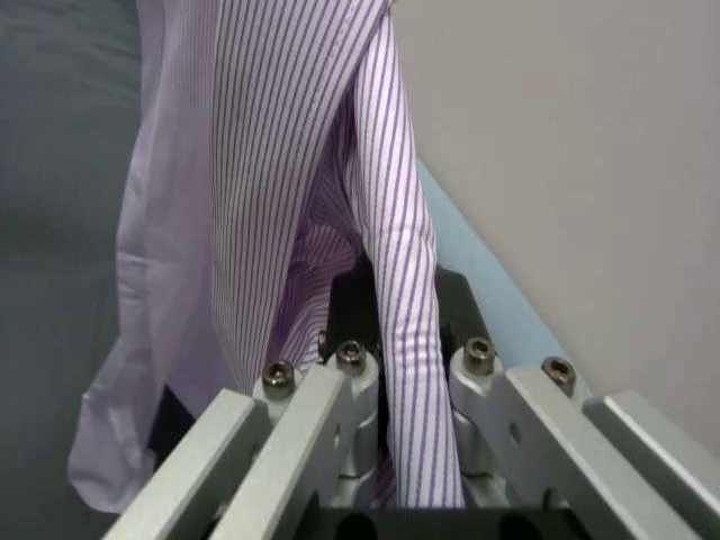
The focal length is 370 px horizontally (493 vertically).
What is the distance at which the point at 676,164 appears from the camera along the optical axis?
1.670ft

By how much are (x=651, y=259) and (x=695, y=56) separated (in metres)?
0.208

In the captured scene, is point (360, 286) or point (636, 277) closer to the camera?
point (360, 286)

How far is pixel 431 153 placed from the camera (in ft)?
2.549

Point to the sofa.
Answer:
[46, 168]

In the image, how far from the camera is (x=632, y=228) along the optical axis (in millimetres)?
553

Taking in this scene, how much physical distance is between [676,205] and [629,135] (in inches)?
3.85

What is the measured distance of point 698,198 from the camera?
499 millimetres

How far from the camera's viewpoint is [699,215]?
1.642ft

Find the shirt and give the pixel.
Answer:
[281,135]

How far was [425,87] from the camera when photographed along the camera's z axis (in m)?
0.764

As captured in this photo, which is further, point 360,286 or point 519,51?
point 519,51

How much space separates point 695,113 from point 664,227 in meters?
0.119

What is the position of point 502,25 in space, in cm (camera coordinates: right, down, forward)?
(25.6, -32.3, 63.8)

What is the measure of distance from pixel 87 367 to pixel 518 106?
29.72 inches

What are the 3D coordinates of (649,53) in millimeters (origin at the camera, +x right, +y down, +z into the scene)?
(412, -228, 509)

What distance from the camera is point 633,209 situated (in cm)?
54.9

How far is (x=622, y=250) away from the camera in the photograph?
56.6 centimetres
